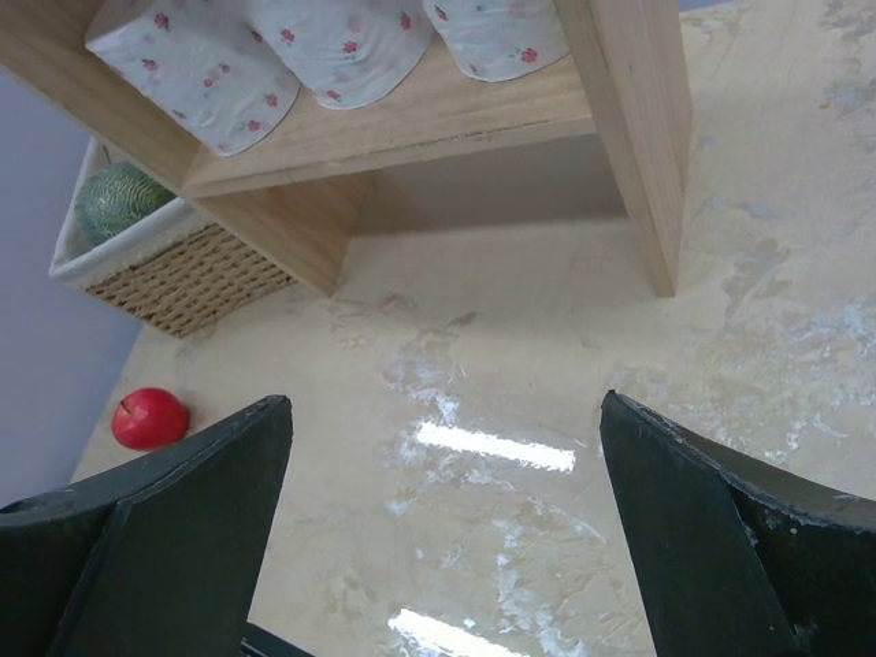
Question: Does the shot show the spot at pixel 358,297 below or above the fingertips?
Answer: above

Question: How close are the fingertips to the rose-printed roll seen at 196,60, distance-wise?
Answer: ~362 millimetres

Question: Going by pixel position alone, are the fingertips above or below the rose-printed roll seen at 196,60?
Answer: below

